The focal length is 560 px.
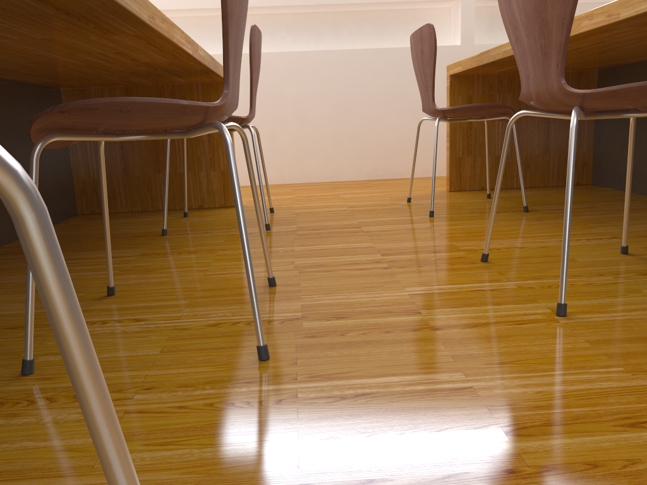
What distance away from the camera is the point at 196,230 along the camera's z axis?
6.60 ft

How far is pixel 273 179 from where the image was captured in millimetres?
3513

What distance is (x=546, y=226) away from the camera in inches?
71.5

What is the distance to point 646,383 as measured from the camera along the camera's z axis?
0.74 metres

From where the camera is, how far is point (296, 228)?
196cm

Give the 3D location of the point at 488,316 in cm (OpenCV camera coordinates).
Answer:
(30, 13, 102)

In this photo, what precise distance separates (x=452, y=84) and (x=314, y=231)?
1.24 m

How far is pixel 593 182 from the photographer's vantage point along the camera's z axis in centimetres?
279

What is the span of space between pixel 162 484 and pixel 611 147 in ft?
8.66

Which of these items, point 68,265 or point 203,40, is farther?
point 203,40

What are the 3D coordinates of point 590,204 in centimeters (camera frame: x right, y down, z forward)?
(105, -15, 220)

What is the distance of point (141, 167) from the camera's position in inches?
99.2

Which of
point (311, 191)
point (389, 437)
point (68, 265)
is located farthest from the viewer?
point (311, 191)

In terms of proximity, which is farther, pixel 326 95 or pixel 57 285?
pixel 326 95

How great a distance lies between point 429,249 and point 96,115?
992 millimetres

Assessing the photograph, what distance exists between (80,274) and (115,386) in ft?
2.44

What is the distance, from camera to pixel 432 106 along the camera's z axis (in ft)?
6.99

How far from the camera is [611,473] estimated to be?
560 mm

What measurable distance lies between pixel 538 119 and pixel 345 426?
2445 mm

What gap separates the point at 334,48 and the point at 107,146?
1707 millimetres

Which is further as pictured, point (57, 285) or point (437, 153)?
point (437, 153)

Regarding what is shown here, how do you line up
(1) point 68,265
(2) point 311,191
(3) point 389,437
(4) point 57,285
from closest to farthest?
1. (4) point 57,285
2. (3) point 389,437
3. (1) point 68,265
4. (2) point 311,191

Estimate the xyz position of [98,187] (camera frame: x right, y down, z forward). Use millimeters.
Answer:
(-1013, -247, 2527)
